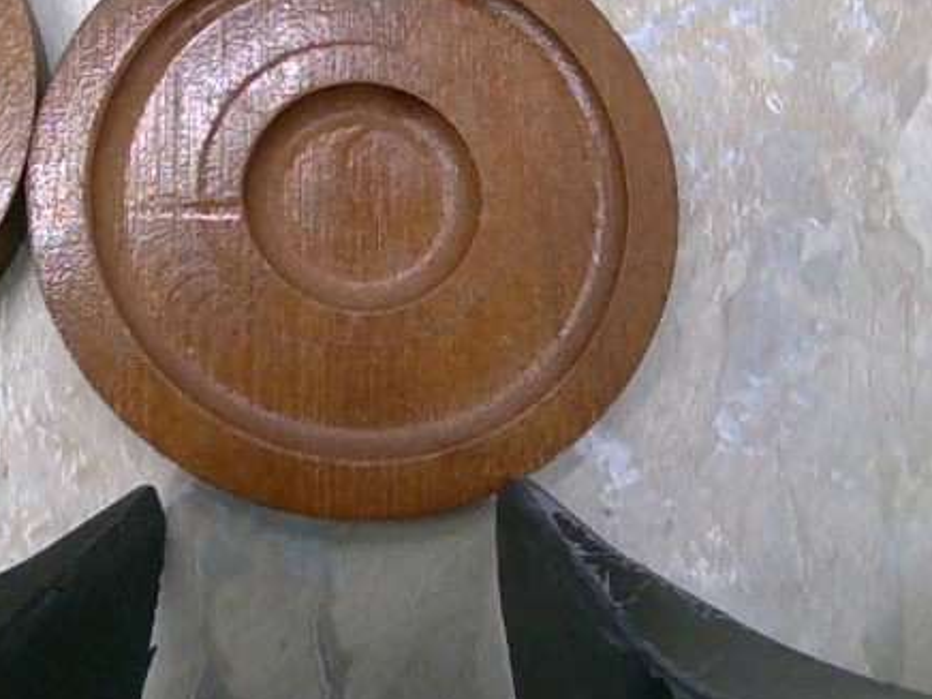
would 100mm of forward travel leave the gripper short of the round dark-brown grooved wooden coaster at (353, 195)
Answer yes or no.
No

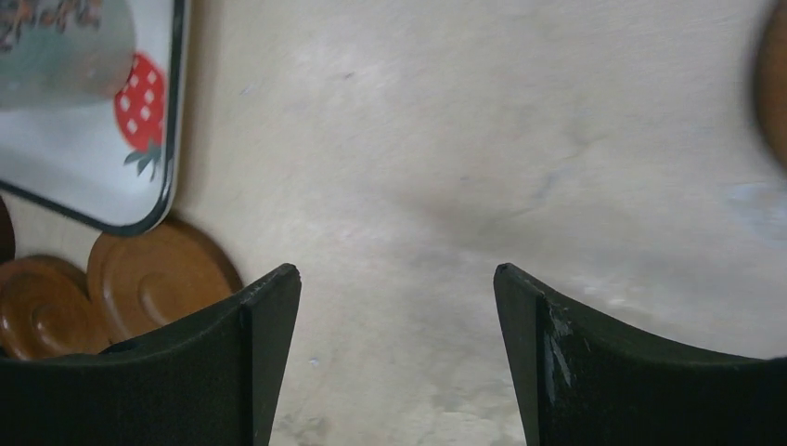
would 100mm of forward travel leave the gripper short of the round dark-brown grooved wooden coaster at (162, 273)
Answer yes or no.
No

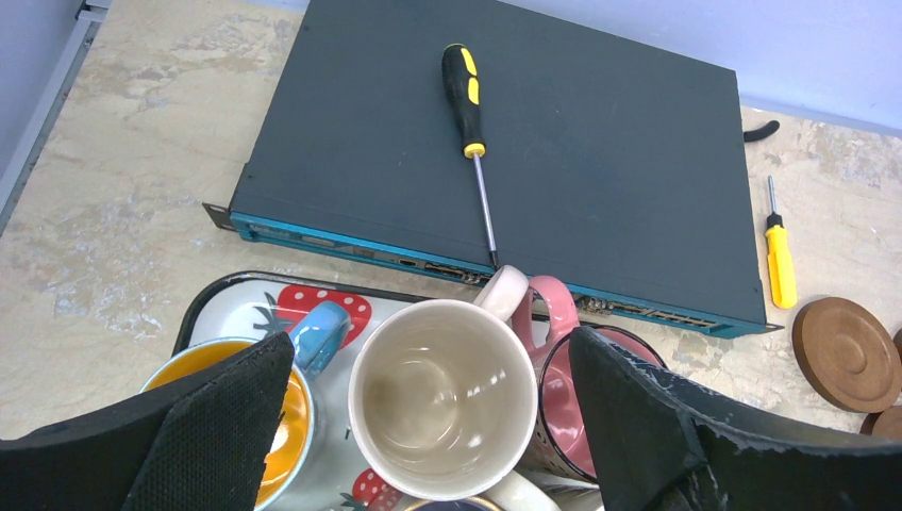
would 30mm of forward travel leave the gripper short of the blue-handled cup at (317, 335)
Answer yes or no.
Yes

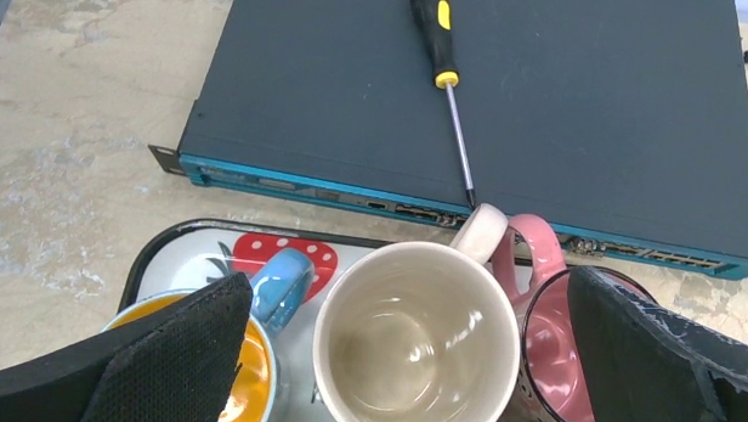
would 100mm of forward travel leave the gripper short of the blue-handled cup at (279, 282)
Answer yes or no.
No

